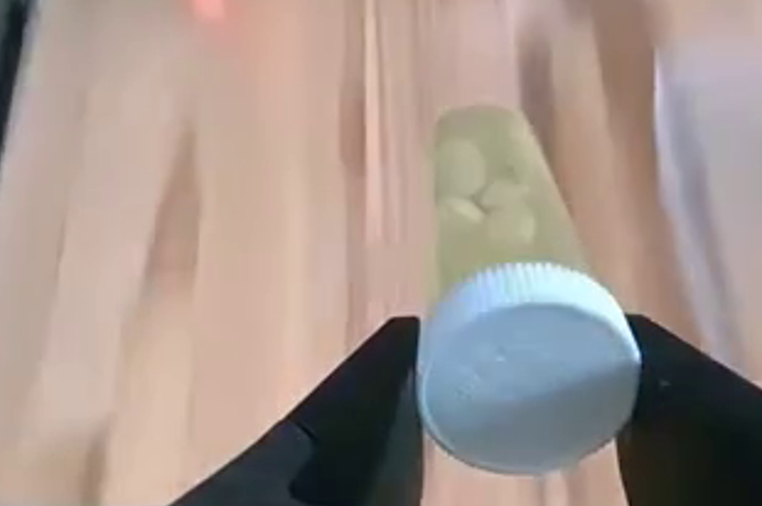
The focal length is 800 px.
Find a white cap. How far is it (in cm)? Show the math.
Position in the image: (529, 359)
Endpoints: (419, 368), (640, 368)
Span in the image = 640 − 419 = 221 px
Physical span ≈ 2.5 cm
Depth = focal length × physical span ÷ span in the image = 800 × 2.5 ÷ 221 = 9.0 cm
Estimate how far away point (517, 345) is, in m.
0.088
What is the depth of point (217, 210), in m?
0.434
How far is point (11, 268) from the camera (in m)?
0.438
